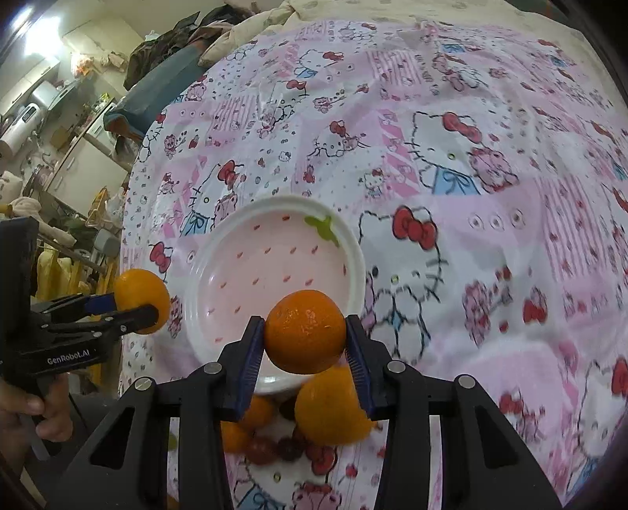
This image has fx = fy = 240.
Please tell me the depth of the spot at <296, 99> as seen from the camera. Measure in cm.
approx. 33.4 centimeters
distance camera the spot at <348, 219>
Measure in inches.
approx. 9.2 inches
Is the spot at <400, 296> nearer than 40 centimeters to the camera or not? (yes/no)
yes
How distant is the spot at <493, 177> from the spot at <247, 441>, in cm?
approx. 34.3 centimeters
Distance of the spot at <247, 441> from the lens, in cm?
approx. 17.2 centimeters
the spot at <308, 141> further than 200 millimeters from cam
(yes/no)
yes
